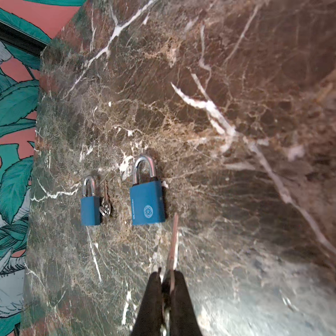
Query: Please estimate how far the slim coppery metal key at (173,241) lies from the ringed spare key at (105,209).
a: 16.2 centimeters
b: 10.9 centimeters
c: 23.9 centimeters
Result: b
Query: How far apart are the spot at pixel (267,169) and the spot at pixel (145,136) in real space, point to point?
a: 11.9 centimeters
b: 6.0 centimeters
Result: a
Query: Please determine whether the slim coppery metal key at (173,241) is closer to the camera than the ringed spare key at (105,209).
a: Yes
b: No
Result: a
